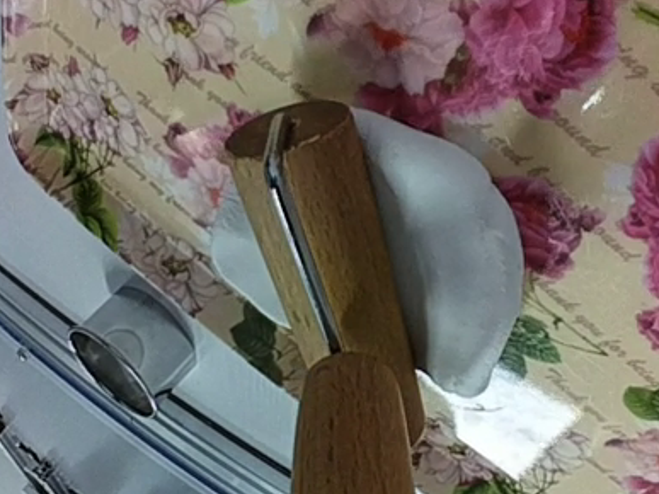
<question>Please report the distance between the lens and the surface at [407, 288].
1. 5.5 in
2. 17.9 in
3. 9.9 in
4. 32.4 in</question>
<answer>1</answer>
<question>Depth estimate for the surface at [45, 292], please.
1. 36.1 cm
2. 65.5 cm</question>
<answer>1</answer>
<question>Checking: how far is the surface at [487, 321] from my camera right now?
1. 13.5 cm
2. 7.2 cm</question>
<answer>1</answer>
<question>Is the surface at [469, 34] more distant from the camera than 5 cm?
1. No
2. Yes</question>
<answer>2</answer>
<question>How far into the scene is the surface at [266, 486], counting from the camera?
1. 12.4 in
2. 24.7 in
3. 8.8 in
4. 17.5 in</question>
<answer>1</answer>
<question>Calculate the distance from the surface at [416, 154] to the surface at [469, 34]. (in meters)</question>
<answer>0.029 m</answer>
